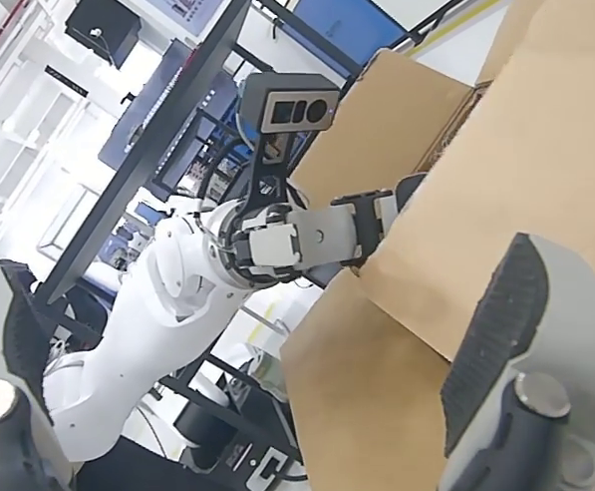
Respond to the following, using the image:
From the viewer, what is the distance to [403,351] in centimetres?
35.0

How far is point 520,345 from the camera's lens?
0.270 ft

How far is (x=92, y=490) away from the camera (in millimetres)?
869

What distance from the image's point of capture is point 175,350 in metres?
0.478

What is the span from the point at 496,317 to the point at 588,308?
0.62 inches

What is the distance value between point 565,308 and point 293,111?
0.939 ft

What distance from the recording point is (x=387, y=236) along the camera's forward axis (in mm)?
341

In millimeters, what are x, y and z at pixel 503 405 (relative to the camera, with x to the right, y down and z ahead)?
(32, 25, 76)

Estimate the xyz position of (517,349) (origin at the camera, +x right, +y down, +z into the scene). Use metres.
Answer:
(0.037, 0.018, 0.083)

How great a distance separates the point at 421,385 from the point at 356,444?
0.061 metres

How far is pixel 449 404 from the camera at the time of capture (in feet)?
0.312

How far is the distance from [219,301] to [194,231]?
7.1cm

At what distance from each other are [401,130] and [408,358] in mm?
282

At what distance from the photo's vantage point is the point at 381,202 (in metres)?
0.333

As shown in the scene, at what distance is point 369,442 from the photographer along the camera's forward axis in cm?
32.0

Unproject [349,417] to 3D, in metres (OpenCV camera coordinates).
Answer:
(0.035, 0.127, 0.353)

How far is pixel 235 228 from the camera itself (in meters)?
0.367

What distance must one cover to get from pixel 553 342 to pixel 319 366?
1.218ft
